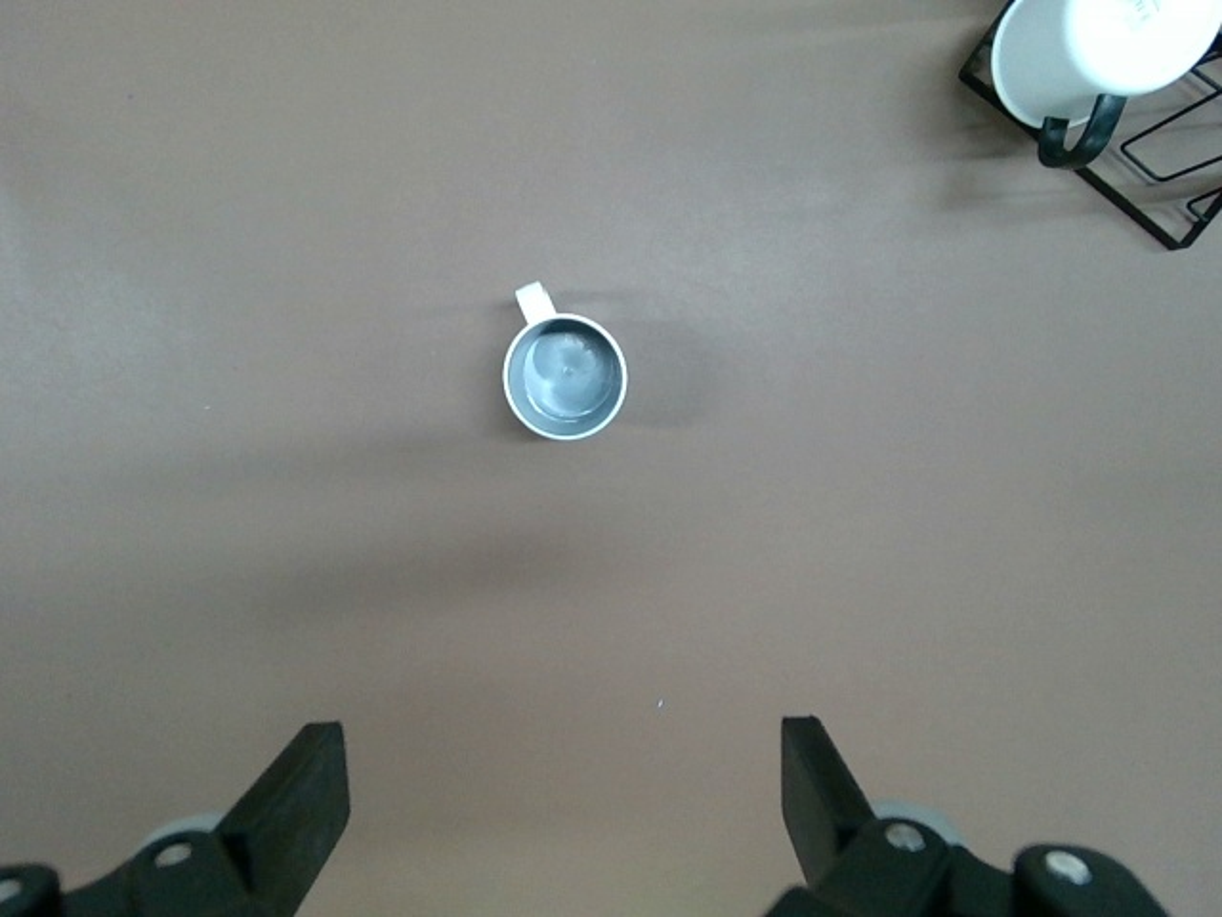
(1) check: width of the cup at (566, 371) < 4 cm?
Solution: No
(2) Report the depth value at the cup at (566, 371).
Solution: Close to 0.568 m.
